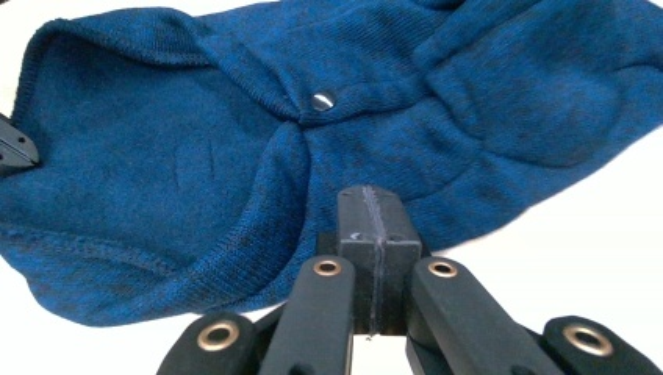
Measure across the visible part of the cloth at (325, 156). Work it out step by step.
Real span ≈ 30.5 cm
Edge pixels: (21, 172), (635, 140)
Apparent span = √((635 - 21)² + (172 - 140)²) = 615 px
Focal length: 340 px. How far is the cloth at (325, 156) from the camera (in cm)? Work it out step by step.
Depth = focal length × real span / apparent span = 340 × 30.5 / 615 = 16.9 cm
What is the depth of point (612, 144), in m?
0.159
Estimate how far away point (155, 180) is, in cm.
17.7
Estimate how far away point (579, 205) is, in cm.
15.6
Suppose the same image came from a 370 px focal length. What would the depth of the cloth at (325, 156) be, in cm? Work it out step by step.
Depth = focal length × real span / apparent span = 370 × 30.5 / 615 = 18.3 cm
